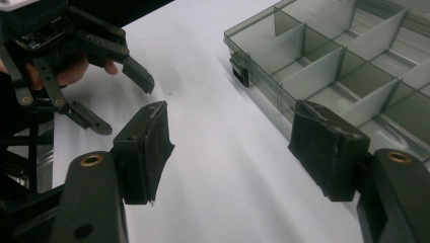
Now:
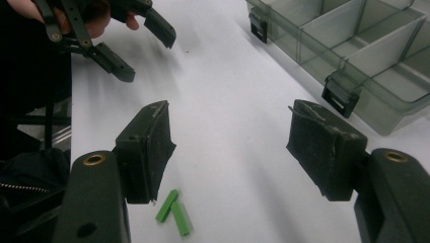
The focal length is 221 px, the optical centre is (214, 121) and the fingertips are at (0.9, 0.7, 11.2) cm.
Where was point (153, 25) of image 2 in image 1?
[131, 73]
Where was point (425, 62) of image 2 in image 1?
[401, 112]
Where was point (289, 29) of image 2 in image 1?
[269, 83]
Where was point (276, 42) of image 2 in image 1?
[258, 85]
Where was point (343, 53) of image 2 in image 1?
[325, 99]
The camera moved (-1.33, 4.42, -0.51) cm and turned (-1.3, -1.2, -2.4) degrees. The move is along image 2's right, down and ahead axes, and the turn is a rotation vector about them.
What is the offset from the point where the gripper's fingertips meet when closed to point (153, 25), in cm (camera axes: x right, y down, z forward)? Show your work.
Match in image 1: (131, 73)
Lens distortion: small
Corrected for the turn = (131, 73) rotated by (1.3, 1.2, 2.4) degrees = (138, 65)
Parallax in y = 65 − 25 = 40 px
Pixels from centre = 65 − 121 = -56 px
Depth = (focal length × move down − pixels from centre × move ahead) / parallax = (221 × 4.42 − (-56) × (-0.51)) / 40 = (976.82 − 28.56) / 40 = 948.26 / 40 = 23.7 cm
Right of the camera = (x − centre x) × depth / focal length = (153 − 214) × 23.7 / 221 = -6.5 cm
Down from the camera = (y − centre y) × depth / focal length = (25 − 121) × 23.7 / 221 = -10.3 cm
From the fingertips = (right, down, depth) − fingertips = (-6.5, -10.3, 23.7) − (0.9, 0.7, 11.2) = (-7.4, -11.0, 12.5) cm
If I closed now, would that point be between the fingertips? no
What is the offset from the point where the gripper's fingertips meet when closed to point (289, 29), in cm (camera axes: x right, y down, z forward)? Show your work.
Match in image 1: (269, 83)
Lens distortion: small
Corrected for the turn = (269, 83) rotated by (1.3, 1.2, 2.4) degrees = (276, 80)
Parallax in y = 80 − 29 = 51 px
Pixels from centre = 80 − 121 = -41 px
Depth = (focal length × move down − pixels from centre × move ahead) / parallax = (221 × 4.42 − (-41) × (-0.51)) / 51 = (976.82 − 20.91) / 51 = 955.91 / 51 = 18.7 cm
Right of the camera = (x − centre x) × depth / focal length = (289 − 214) × 18.7 / 221 = 6.3 cm
Down from the camera = (y − centre y) × depth / focal length = (29 − 121) × 18.7 / 221 = -7.8 cm
From the fingertips = (right, down, depth) − fingertips = (6.3, -7.8, 18.7) − (0.9, 0.7, 11.2) = (5.4, -8.5, 7.5) cm
If I closed now, would that point be between the fingertips? no
